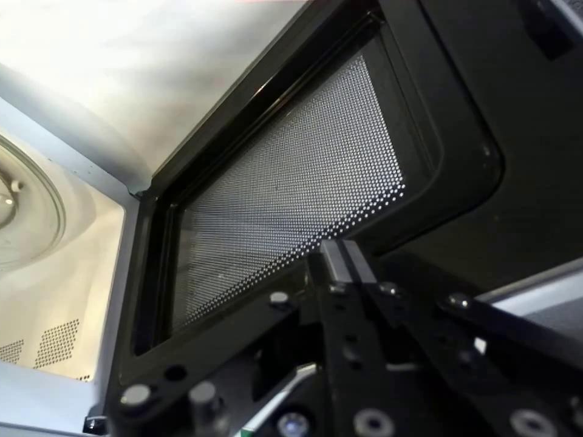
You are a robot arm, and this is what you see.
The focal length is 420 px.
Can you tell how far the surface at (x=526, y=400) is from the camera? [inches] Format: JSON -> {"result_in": 3.1}
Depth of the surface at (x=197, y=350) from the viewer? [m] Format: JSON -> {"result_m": 0.098}
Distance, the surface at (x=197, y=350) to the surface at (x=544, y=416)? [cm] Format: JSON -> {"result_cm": 7.0}
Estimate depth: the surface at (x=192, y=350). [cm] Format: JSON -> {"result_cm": 9.8}
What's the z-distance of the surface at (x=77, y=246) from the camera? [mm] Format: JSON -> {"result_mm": 432}
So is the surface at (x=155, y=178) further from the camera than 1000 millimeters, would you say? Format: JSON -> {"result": false}
